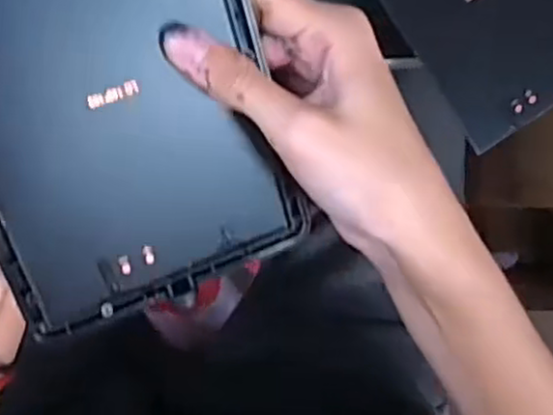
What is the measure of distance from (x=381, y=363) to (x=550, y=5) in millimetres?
231

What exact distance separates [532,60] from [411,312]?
188mm

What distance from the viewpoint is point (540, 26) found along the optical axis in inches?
16.43

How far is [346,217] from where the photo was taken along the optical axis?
10.36 inches

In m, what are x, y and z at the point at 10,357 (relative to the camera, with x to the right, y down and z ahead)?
(-0.126, 0.071, 0.337)

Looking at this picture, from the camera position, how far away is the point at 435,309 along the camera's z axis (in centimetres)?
29.8

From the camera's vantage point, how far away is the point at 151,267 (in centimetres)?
28.4

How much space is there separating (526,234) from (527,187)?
0.262 m

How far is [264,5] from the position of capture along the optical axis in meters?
0.262

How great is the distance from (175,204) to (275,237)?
0.146 feet

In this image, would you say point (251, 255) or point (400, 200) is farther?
point (251, 255)

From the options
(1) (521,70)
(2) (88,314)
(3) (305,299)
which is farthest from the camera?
(3) (305,299)

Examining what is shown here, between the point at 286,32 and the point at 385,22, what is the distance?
0.147m

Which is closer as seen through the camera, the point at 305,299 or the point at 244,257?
the point at 244,257

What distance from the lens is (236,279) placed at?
25.89 inches

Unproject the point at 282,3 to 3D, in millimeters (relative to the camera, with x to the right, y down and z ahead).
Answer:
(2, -77, 264)

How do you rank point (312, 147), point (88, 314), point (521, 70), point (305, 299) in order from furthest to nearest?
point (305, 299)
point (521, 70)
point (88, 314)
point (312, 147)

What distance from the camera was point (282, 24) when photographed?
0.873ft

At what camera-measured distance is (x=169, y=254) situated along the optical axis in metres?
0.286

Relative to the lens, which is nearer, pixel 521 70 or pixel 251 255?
pixel 251 255

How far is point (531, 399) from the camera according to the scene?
31.5 centimetres

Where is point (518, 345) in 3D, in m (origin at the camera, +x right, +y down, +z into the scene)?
(0.099, 0.056, 0.305)

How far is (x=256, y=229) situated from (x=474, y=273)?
0.283ft
